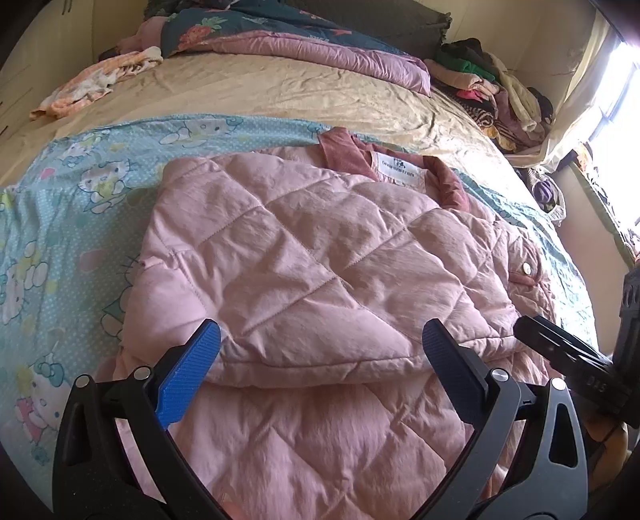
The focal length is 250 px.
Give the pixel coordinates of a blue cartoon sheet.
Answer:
(60, 224)

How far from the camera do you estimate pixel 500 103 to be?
1001mm

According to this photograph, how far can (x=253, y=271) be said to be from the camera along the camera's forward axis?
142mm

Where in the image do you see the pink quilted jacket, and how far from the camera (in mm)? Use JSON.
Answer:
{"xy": [304, 256], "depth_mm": 152}

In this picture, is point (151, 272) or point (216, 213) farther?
point (216, 213)

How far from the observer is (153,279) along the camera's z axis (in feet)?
0.405

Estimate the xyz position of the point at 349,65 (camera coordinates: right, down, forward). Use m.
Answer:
(0.118, -0.742, 0.746)

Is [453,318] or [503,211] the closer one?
[453,318]

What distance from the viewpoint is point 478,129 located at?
77.1 centimetres

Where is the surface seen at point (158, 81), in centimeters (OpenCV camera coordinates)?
(-43.8, -47.0, 43.2)

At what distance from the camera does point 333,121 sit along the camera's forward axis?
41.6 cm

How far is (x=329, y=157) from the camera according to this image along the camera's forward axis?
0.262 meters

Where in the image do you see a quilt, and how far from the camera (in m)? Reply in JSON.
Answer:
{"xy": [320, 52], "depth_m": 0.703}

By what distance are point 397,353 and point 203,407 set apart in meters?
0.117

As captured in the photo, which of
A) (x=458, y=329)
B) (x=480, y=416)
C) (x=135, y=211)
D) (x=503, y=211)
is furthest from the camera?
(x=503, y=211)

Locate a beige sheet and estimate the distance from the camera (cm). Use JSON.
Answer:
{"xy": [260, 92], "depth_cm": 44.4}

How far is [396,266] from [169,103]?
506 millimetres

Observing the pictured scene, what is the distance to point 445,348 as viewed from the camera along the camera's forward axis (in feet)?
0.277

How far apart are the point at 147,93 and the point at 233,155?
48.5cm

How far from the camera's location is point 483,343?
0.149 m

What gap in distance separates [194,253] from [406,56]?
1238 mm
